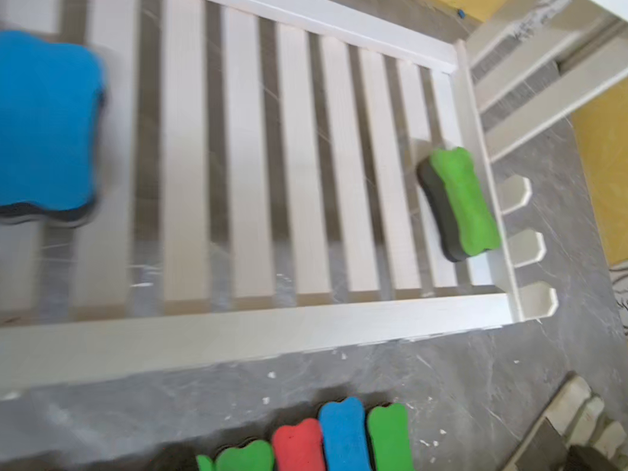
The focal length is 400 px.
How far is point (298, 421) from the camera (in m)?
0.317
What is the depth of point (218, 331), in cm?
17.2
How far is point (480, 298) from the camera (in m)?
0.256
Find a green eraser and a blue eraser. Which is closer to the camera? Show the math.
Green eraser: pixel (461, 204), depth ≈ 25.5 cm
Blue eraser: pixel (30, 127), depth ≈ 15.0 cm
Depths: 15.0 < 25.5
Answer: blue eraser
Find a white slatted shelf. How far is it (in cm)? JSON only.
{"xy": [234, 336], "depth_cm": 17.5}
